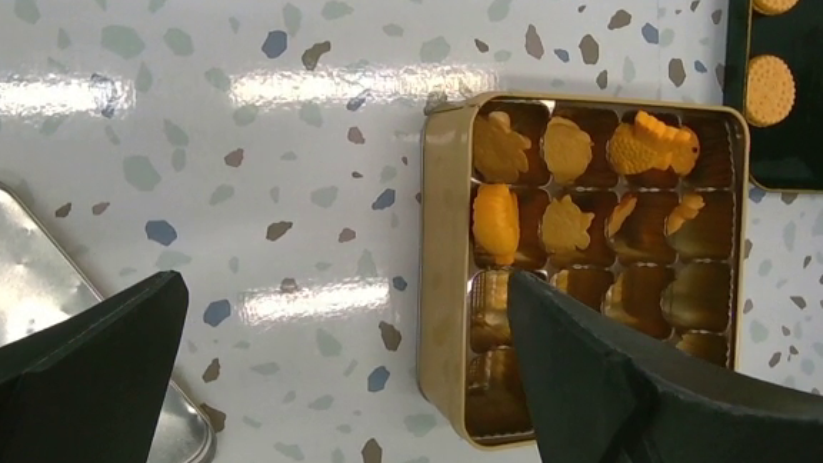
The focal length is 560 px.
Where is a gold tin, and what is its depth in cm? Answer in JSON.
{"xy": [672, 286], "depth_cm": 32.6}
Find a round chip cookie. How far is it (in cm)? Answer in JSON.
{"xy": [770, 82], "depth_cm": 37.4}
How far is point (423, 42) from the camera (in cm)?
31.7
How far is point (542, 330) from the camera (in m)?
0.12
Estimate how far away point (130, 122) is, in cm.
27.5
